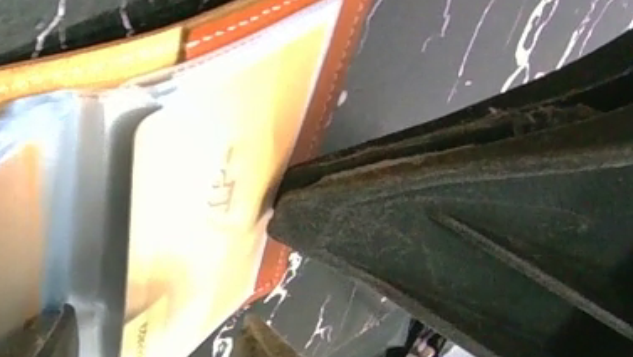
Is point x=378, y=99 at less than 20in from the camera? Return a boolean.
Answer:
true
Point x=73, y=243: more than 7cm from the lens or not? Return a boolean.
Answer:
true
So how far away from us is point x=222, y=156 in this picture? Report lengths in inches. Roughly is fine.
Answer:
approx. 6in
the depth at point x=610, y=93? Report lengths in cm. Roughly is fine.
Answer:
approx. 17cm
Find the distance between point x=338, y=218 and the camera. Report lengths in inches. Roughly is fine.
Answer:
approx. 6in
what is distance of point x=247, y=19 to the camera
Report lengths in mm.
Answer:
approx. 131mm
